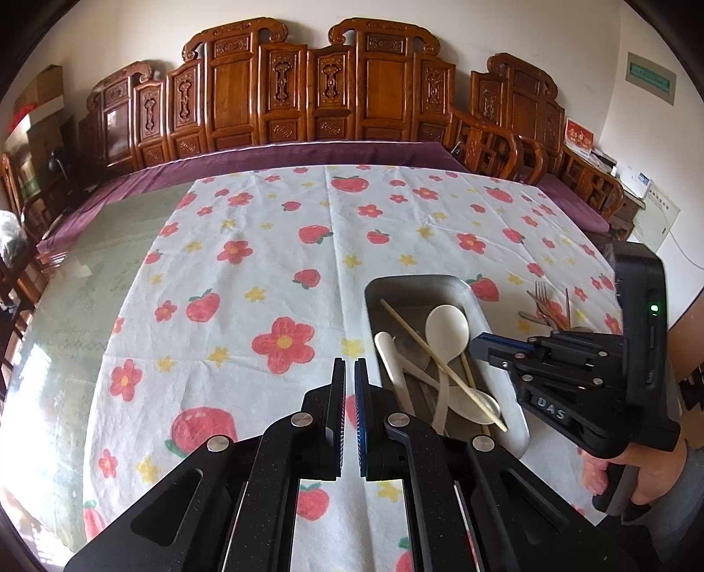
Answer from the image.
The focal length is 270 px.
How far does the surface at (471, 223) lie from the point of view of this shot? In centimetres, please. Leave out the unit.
47.0
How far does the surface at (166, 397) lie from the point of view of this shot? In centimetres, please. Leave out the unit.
22.9
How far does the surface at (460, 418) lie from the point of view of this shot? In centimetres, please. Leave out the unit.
23.6
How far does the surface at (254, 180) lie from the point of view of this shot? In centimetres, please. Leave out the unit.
54.3
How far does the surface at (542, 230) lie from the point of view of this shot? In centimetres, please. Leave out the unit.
49.3
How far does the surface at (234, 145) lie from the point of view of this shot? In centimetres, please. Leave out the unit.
103.7
